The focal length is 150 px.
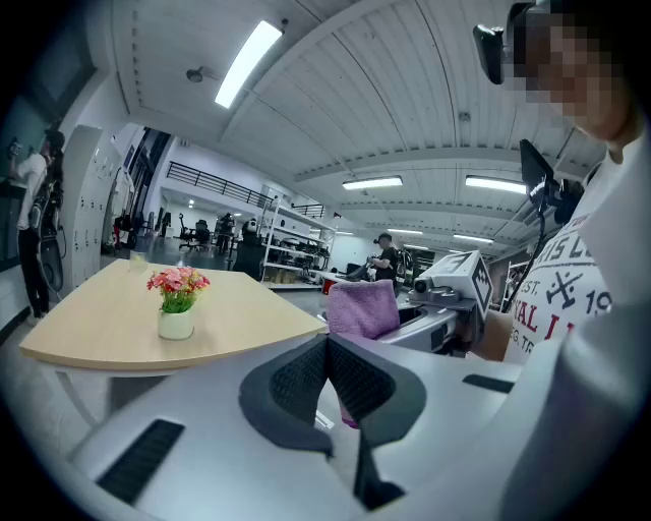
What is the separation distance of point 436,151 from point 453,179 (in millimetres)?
944

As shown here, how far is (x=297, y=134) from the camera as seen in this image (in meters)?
2.21

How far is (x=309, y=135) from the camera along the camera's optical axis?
218.7 cm

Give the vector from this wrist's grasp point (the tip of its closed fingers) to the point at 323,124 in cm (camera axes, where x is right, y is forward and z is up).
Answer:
(-3.9, 179.6, 212.8)

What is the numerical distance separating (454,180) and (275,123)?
11.222 ft

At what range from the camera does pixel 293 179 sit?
3785mm

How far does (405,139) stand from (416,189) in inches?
62.46

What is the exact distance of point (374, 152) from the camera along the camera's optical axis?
91.36 inches

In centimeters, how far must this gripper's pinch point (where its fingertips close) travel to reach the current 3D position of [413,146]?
290.3

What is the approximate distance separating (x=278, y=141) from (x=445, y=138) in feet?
9.26

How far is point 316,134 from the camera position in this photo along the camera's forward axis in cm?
216.2

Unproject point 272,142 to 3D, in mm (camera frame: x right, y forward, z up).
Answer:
(-1050, 2482, 2283)

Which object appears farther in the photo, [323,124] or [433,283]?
[323,124]

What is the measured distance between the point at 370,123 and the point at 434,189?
7.159ft

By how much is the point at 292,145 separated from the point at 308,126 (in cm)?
65.3

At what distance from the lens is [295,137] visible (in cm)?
229.6

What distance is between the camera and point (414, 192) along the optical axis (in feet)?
10.79

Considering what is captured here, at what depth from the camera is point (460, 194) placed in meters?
2.66

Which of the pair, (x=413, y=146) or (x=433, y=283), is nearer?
(x=433, y=283)

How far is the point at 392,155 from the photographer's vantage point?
221.1 centimetres

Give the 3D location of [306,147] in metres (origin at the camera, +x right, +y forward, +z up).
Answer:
(-0.369, 2.538, 2.158)

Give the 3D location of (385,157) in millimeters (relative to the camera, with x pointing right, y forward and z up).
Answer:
(1026, 2290, 1791)
